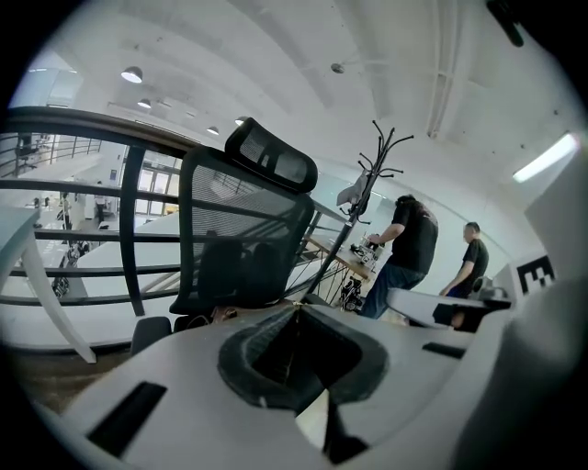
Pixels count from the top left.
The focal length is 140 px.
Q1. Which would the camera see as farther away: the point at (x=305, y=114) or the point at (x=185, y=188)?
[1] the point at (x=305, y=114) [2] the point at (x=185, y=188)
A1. 1

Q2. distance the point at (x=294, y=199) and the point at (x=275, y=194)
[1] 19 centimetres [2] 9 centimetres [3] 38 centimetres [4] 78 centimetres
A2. 2

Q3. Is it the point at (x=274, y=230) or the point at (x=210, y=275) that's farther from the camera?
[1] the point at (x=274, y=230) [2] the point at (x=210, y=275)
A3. 1

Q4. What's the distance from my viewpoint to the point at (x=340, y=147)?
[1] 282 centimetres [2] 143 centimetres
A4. 1

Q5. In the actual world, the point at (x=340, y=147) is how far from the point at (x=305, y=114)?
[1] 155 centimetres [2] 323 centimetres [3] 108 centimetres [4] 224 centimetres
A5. 1

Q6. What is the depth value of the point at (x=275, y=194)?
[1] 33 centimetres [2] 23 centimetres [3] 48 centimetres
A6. 3

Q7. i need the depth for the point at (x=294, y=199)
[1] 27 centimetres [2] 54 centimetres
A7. 2

